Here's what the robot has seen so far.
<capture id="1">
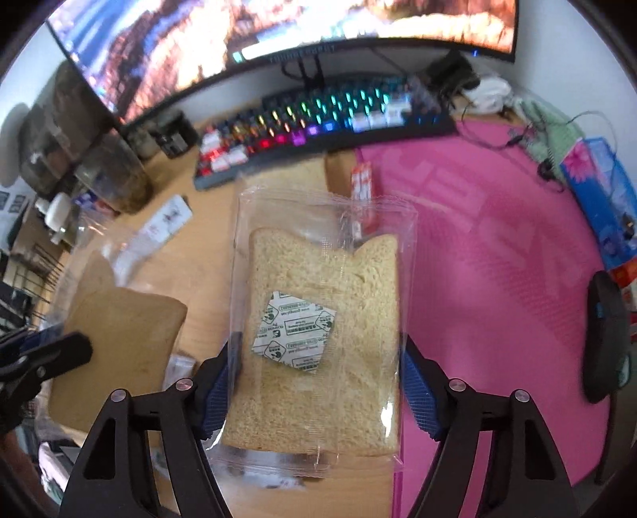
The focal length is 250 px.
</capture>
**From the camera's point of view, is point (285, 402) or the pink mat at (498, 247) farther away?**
pink mat at (498, 247)

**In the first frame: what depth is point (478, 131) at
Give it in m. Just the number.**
0.220

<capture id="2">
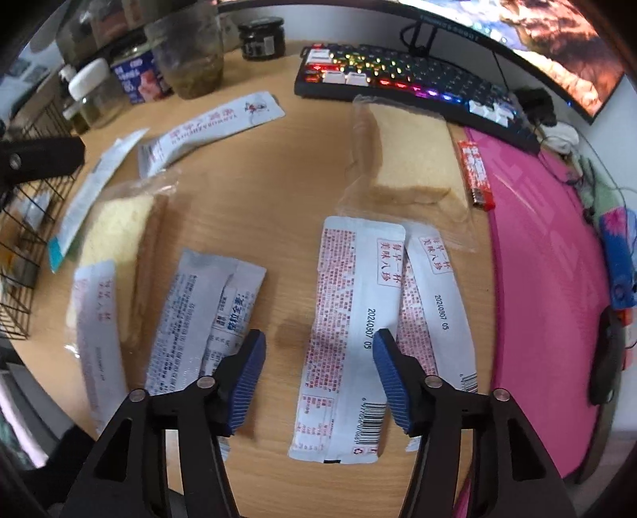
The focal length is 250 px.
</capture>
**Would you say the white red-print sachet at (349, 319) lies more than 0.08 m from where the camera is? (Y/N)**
Y

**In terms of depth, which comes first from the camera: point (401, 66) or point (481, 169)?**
point (481, 169)

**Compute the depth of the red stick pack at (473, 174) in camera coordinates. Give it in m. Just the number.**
0.171

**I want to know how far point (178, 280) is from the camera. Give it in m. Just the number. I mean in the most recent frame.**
0.126

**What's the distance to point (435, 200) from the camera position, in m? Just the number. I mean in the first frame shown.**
0.191

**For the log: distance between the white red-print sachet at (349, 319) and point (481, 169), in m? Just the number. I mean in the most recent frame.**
0.179

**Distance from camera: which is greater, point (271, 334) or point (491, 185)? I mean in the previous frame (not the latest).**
point (491, 185)

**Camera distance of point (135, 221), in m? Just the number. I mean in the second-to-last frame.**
0.284

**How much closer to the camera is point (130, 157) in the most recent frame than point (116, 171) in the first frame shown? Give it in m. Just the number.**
0.036

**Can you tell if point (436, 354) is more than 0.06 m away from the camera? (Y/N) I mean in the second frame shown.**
Y

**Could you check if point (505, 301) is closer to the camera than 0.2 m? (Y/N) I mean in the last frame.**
Y

